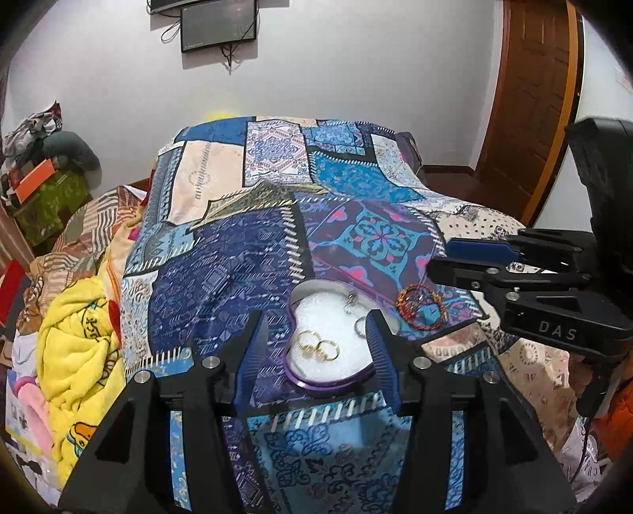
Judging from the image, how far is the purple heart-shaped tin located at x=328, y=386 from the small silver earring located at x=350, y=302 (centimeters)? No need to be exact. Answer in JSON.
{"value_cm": 8}
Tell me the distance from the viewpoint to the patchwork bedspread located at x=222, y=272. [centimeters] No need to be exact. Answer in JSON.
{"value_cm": 24}
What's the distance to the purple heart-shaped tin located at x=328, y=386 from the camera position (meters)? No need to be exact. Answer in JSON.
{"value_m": 0.16}
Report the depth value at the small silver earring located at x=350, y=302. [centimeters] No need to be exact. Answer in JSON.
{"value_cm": 22}
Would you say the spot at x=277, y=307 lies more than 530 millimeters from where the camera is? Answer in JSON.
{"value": false}
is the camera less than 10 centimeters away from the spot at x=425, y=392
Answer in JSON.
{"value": true}
